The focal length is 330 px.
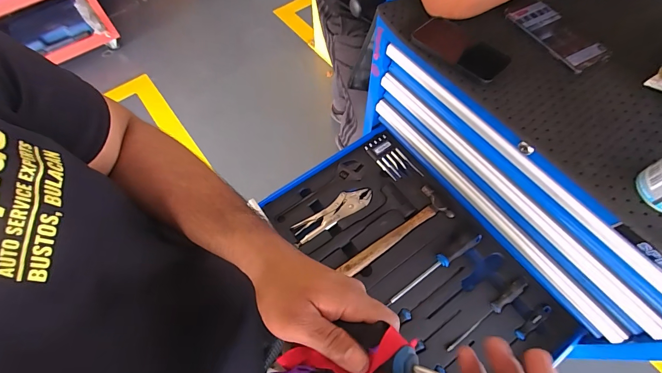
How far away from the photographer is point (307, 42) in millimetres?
1988

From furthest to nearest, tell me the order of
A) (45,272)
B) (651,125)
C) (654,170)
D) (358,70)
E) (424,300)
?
1. (358,70)
2. (424,300)
3. (651,125)
4. (654,170)
5. (45,272)

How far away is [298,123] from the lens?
206.6 centimetres

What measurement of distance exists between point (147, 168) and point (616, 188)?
558 millimetres

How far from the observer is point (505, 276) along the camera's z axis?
2.260 ft

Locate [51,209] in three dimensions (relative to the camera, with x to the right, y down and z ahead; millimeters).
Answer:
(-168, 14, 193)

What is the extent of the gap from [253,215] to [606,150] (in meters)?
0.475

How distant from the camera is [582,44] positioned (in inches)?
21.21

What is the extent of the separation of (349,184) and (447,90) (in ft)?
1.060

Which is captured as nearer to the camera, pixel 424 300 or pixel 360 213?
pixel 424 300

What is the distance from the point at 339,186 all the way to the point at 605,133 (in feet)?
1.614

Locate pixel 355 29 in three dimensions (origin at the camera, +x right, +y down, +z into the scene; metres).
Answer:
(0.065, -0.412, 0.861)

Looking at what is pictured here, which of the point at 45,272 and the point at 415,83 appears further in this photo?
the point at 415,83

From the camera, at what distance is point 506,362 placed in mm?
214

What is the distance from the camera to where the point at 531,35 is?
0.556 metres

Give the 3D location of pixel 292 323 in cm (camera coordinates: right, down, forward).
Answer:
(-3.0, 10.6, 25.4)

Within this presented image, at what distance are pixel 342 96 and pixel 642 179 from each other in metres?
1.209

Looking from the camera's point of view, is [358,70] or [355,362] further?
[358,70]

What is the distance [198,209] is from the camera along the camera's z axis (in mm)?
313

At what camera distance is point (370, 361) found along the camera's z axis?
0.789 ft

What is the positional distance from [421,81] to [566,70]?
0.719ft

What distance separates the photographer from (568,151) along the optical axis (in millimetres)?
449

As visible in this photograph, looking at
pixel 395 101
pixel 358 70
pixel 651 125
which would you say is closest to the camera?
pixel 651 125
